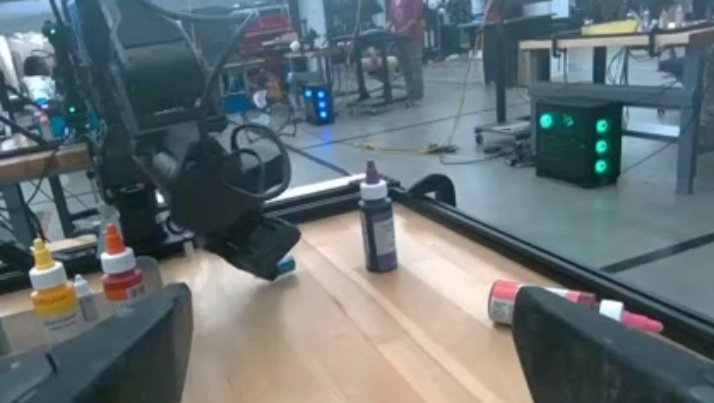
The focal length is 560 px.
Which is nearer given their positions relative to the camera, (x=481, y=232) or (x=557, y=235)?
(x=481, y=232)

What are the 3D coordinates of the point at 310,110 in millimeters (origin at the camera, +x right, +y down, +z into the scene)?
(-407, -770, 4747)

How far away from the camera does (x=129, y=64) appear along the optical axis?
0.42 metres

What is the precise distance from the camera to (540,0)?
3347 mm

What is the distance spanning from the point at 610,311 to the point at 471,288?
142 millimetres

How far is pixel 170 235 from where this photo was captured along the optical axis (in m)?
0.73

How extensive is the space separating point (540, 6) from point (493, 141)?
3.236 ft

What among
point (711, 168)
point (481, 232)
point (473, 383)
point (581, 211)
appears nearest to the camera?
point (473, 383)

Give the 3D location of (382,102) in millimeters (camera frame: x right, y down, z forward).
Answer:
(209, -869, 4961)

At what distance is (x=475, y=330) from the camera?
18.58 inches

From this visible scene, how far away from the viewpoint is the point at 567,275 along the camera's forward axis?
1.728 feet

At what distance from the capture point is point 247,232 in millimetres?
520

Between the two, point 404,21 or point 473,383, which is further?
point 404,21

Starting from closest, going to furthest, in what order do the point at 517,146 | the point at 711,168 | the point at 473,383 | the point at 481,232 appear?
1. the point at 473,383
2. the point at 481,232
3. the point at 711,168
4. the point at 517,146

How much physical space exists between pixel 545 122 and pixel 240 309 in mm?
3149

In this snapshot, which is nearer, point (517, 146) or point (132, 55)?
point (132, 55)

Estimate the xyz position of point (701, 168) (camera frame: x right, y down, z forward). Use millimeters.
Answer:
(1938, -179, 3343)

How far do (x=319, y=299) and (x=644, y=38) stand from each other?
7.336 feet

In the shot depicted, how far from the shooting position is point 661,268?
2280 mm

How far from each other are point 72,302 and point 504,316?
36.3cm

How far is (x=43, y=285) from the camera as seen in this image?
1.422 ft

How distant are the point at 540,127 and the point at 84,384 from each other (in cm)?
358.9

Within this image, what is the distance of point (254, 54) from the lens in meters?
4.55
